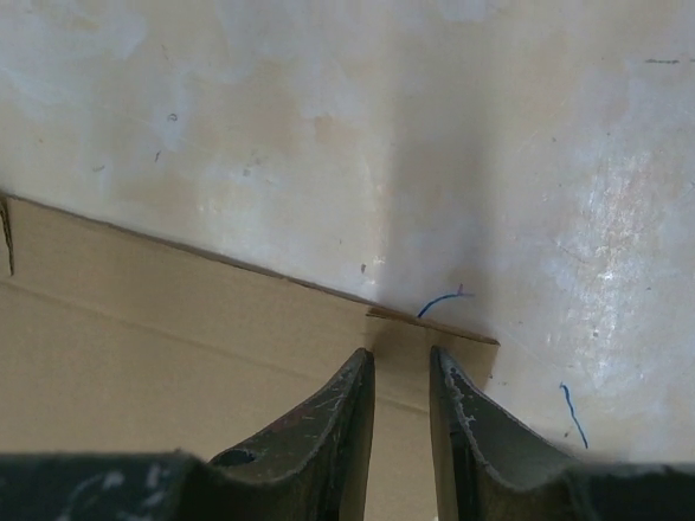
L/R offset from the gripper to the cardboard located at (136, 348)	8.7 centimetres to the left
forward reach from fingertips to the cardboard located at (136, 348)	1.2 centimetres
